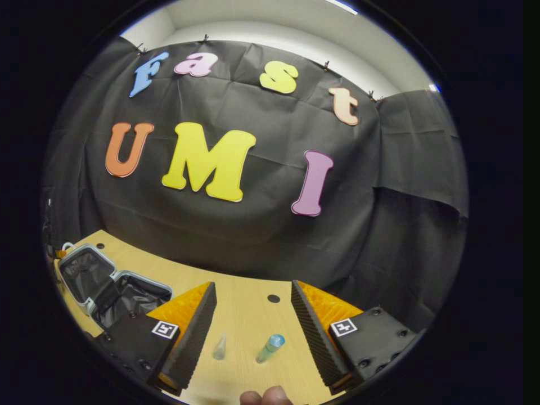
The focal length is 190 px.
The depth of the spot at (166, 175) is 68.3 centimeters.
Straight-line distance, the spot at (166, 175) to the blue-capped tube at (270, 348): 77.5 centimeters.
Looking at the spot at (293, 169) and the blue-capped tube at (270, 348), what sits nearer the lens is the blue-capped tube at (270, 348).
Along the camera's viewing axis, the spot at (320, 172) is 83.1 centimeters out.
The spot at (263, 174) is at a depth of 78.8 centimeters.
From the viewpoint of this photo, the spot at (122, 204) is 62.3 centimeters away.
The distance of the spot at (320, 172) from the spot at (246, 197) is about 36.5 centimeters.
